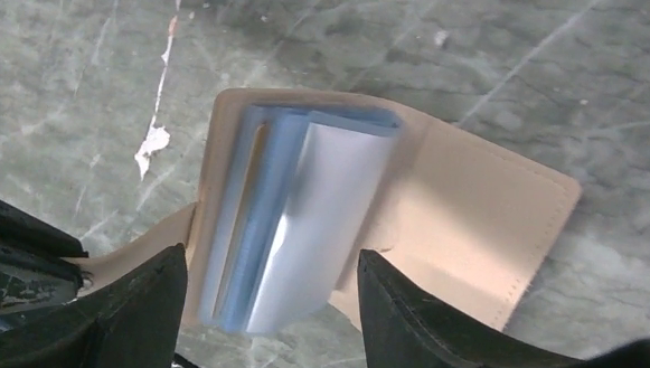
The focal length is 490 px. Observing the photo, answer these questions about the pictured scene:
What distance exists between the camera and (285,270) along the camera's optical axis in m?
0.18

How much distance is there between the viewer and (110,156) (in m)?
0.26

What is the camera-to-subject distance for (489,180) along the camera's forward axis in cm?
20.2

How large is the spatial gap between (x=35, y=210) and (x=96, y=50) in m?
0.12

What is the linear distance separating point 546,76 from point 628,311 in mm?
100

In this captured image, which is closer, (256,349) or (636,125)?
(636,125)

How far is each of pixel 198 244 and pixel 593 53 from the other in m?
0.15

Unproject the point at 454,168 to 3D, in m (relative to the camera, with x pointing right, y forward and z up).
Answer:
(0.053, 0.205, 0.006)

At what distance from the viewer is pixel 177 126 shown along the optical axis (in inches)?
9.49

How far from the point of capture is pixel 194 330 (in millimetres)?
280

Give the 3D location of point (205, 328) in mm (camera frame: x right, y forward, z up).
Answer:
(-70, 276, -84)

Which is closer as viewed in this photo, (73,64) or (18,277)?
(18,277)

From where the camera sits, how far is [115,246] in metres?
0.28

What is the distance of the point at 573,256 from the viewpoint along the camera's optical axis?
201mm

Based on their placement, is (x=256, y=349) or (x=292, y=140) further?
(x=256, y=349)

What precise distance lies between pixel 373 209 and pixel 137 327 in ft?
0.45

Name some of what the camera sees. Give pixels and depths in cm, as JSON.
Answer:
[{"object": "holder", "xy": [477, 216], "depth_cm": 20.8}, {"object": "cards", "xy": [321, 222], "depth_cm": 18.1}, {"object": "table", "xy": [8, 31], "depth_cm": 25.8}]

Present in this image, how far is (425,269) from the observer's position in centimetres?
22.0
